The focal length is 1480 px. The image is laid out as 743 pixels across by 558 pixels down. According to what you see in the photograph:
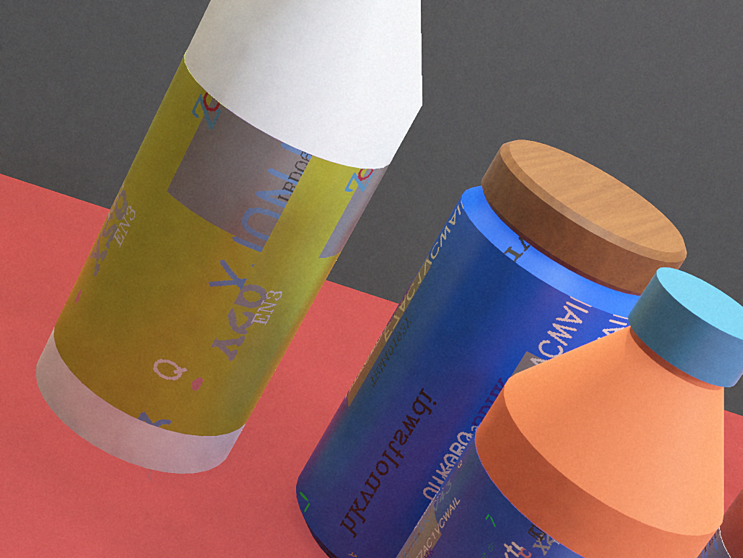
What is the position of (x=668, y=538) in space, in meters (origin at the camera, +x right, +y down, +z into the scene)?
(0.069, 0.060, 0.343)

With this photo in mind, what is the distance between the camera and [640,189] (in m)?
1.013

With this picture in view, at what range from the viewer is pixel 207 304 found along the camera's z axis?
0.425 metres

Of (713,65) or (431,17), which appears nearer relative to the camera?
(431,17)

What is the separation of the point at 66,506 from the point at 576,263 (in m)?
0.157

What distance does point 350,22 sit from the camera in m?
0.402

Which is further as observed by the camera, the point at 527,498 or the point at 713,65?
the point at 713,65

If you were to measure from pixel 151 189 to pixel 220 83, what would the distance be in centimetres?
3.9

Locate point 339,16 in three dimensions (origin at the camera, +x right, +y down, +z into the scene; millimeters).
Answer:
(-9, -71, 401)

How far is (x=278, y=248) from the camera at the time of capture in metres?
0.421

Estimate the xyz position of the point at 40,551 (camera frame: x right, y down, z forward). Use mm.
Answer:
(-87, 72, 392)

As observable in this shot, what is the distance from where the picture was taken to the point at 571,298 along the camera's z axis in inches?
15.97

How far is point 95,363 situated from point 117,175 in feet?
1.567

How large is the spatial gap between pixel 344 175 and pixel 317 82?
0.030m

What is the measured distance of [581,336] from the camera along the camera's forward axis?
411 mm

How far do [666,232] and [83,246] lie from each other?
0.229 meters

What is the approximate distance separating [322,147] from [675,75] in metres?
0.611

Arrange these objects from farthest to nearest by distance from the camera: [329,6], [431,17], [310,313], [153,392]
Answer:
1. [431,17]
2. [310,313]
3. [153,392]
4. [329,6]

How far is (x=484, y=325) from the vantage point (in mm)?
414

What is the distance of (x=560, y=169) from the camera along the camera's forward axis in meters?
0.433

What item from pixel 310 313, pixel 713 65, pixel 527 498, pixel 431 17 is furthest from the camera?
pixel 713 65

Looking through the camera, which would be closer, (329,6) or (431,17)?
(329,6)

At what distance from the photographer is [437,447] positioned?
1.401 feet
